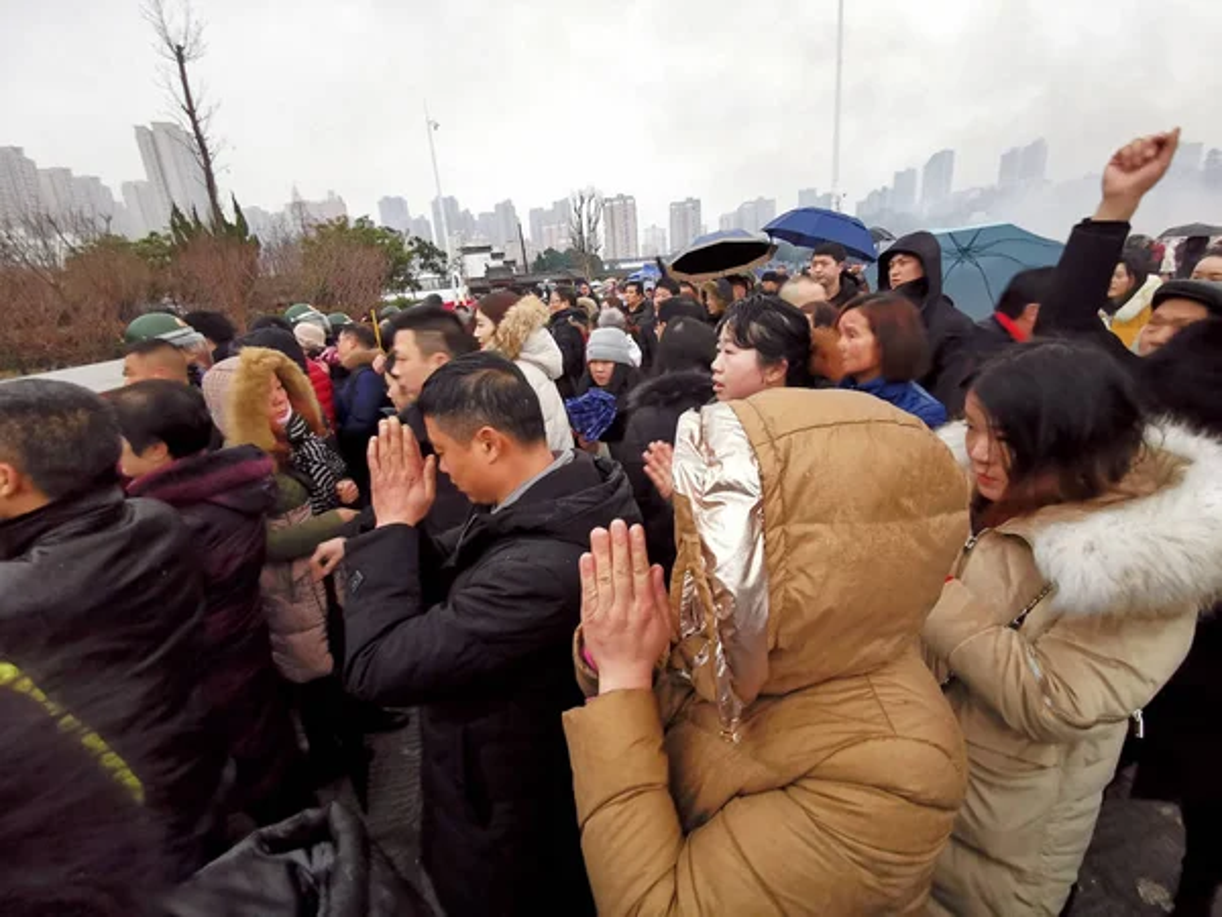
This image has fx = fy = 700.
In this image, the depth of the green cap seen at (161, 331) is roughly 260.7cm.
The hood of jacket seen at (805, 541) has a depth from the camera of 80.7cm.
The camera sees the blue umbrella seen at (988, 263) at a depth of 329.5cm.
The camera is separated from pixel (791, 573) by 81.1cm.
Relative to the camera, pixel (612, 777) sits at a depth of 88.4cm.
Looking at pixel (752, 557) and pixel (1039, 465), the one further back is pixel (1039, 465).
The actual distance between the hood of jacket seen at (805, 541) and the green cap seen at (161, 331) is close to 267.7cm.
